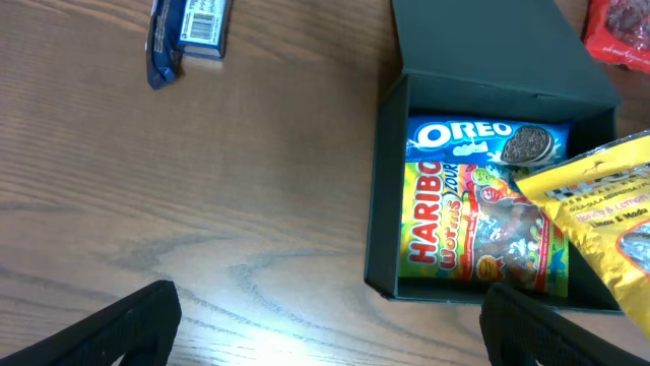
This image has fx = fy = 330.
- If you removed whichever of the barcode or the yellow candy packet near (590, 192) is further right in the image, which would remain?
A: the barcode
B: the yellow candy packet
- A
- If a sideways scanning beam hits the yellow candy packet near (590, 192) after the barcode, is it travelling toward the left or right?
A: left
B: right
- B
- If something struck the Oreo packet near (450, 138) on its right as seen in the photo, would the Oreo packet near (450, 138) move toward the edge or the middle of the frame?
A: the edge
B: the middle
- B
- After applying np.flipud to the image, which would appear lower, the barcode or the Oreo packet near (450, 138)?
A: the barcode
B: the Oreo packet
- A
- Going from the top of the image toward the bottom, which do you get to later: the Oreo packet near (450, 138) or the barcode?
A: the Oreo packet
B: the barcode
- A
